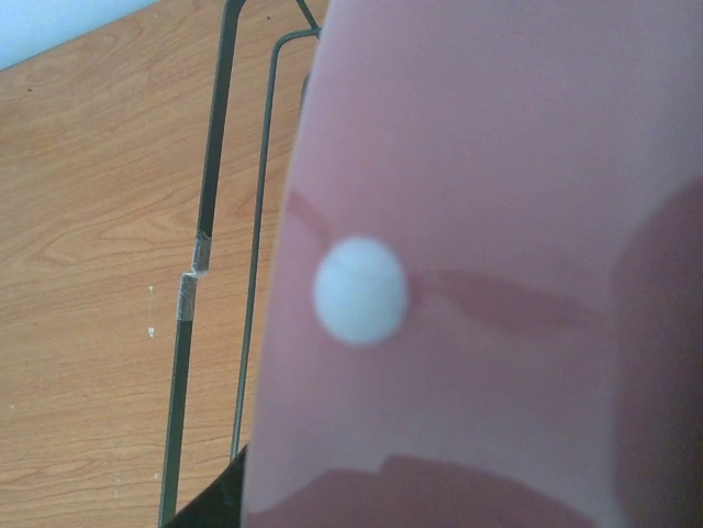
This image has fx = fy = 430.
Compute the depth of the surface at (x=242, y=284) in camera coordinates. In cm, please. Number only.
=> 31.8
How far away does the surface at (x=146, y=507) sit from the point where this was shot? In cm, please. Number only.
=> 32.0
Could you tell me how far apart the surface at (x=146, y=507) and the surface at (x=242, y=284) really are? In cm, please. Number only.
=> 18.3
